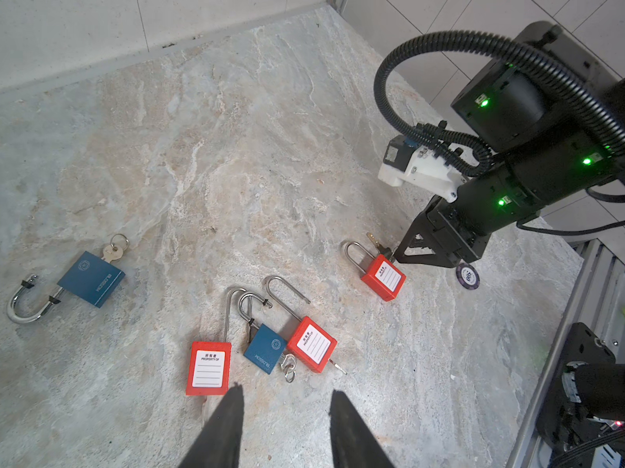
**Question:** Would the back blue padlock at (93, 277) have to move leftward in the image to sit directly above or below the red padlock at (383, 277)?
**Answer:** no

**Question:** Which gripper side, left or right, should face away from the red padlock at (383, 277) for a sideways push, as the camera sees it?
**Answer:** left

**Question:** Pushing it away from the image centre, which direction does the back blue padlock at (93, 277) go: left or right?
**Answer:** left

